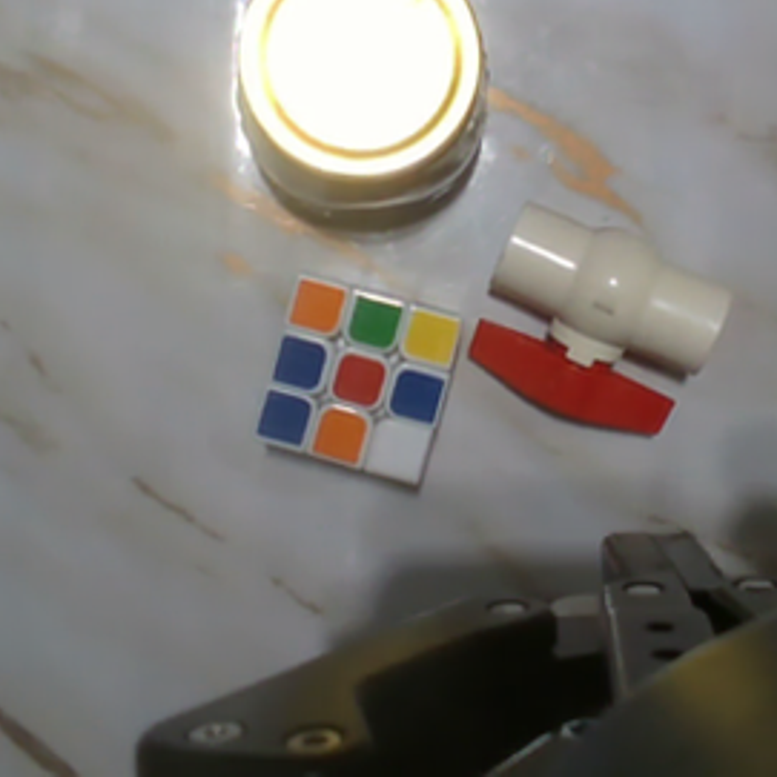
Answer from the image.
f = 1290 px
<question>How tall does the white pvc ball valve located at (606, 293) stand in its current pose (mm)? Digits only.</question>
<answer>36</answer>
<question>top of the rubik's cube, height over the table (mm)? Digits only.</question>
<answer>55</answer>
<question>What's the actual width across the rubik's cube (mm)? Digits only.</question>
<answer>53</answer>
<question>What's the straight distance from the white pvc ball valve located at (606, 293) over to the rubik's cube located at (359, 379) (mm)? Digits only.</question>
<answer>87</answer>
